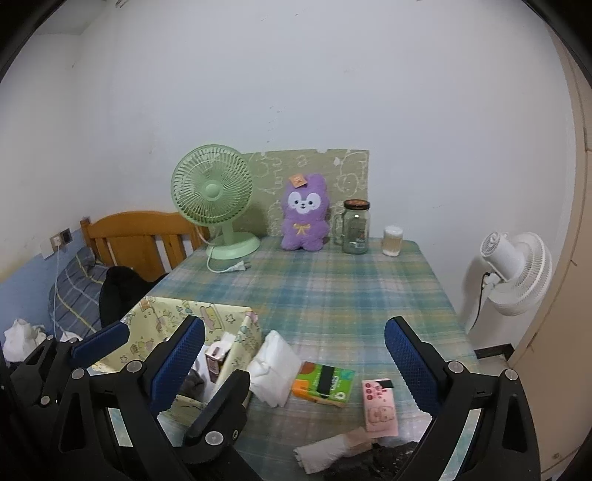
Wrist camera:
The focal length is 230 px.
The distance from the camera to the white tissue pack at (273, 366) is 10in.
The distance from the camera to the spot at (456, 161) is 21in.
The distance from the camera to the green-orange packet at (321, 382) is 10in.
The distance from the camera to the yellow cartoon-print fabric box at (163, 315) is 13in.
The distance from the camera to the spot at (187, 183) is 20in.
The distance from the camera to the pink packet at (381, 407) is 9in.
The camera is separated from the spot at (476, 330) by 32in.
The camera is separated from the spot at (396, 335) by 4in.
